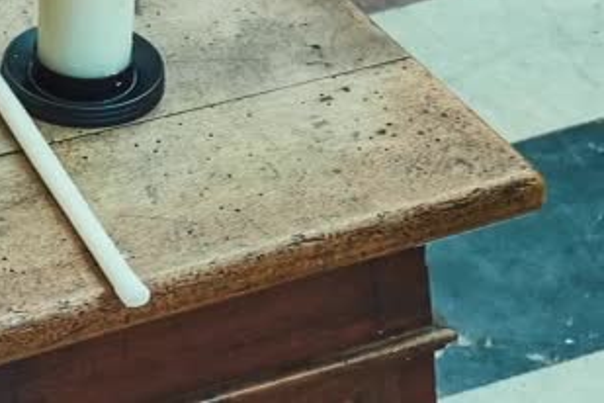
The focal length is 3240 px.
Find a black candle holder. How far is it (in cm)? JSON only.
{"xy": [83, 90], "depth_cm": 192.6}
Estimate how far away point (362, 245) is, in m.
1.852
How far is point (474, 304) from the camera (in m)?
2.585
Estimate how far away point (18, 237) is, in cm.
184.7
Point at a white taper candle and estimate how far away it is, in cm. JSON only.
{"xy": [36, 147], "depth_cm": 189.3}
